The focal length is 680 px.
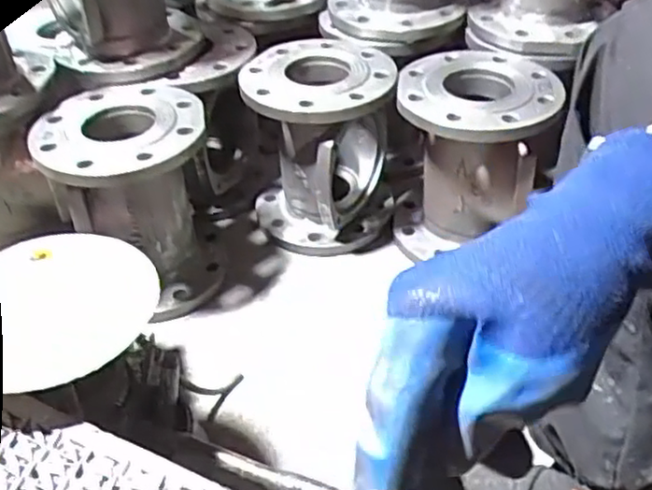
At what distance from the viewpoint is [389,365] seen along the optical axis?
243 millimetres

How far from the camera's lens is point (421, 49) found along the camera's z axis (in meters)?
0.922

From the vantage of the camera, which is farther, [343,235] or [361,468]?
[343,235]

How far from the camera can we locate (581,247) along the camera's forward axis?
9.20 inches

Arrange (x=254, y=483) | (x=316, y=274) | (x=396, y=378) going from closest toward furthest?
1. (x=396, y=378)
2. (x=254, y=483)
3. (x=316, y=274)

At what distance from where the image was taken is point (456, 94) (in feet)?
2.695

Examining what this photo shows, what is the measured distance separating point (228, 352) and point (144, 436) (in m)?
0.220

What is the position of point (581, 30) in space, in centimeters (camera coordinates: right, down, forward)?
(33.4, -28.0, 89.3)

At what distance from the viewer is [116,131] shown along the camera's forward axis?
74.0cm

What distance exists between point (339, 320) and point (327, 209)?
0.143 meters

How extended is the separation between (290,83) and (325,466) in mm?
442

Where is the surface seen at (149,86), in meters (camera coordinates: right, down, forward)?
(-0.210, -0.189, 0.813)

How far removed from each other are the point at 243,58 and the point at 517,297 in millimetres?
726

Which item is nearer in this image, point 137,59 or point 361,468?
point 361,468

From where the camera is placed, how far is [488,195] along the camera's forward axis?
2.765 feet

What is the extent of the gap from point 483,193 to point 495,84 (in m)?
0.136

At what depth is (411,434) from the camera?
239 mm

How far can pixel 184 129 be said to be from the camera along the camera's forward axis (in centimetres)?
75.0

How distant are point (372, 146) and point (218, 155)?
221mm

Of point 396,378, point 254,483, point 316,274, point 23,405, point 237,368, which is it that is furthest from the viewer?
point 316,274

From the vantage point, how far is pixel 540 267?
233mm

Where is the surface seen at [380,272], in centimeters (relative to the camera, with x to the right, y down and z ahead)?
(7.3, 3.7, 90.8)

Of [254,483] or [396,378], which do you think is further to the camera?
[254,483]
